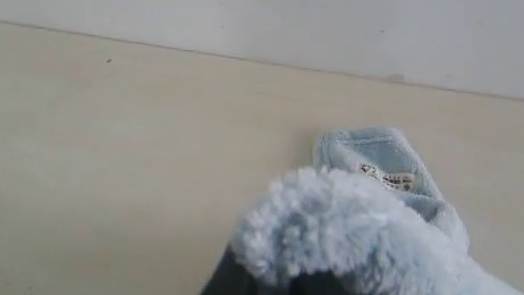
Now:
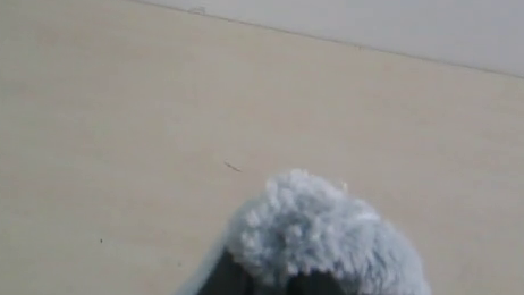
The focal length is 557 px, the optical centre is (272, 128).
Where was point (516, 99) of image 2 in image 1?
out of view
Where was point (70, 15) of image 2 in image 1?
[262, 90]
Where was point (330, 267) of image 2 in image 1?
moved
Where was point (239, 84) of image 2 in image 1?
[454, 172]
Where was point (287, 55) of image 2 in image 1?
[516, 133]
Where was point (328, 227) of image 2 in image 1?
moved
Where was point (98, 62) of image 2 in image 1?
[287, 144]
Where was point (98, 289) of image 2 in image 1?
out of view
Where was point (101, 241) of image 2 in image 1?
out of view
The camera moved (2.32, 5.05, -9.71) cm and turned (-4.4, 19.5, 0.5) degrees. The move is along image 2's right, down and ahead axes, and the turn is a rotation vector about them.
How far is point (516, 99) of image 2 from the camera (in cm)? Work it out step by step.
In image 1: out of view, so can't triangulate
Estimated depth ≈ 66.9 cm
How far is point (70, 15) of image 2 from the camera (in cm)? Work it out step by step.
In image 1: (262, 90)
Lens distortion: small
Without the rotation = (262, 90) rotated by (4.4, -19.5, -0.5) degrees = (62, 43)
Shift in y = 43 - 15 = 28 px
Pixels from centre = 43 - 128 = -85 px
Depth = (focal length × move down - pixels from centre × move ahead) / shift = (557 × 5.05 - (-85) × (-9.71)) / 28 = (2812.85 - 825.35) / 28 = 1987.5 / 28 = 71.0 cm
